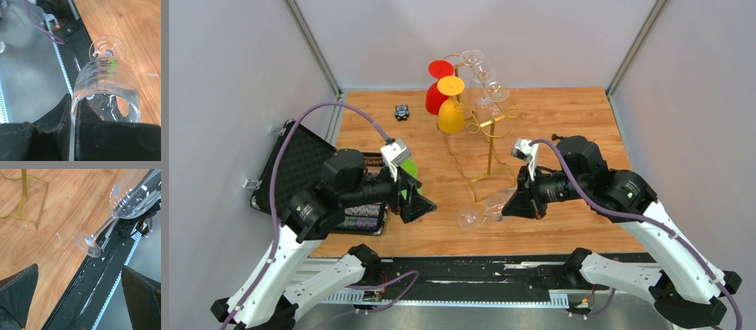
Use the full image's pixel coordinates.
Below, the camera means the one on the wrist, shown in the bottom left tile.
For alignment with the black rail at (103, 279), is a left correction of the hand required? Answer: nope
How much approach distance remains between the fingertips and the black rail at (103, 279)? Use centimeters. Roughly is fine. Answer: 15
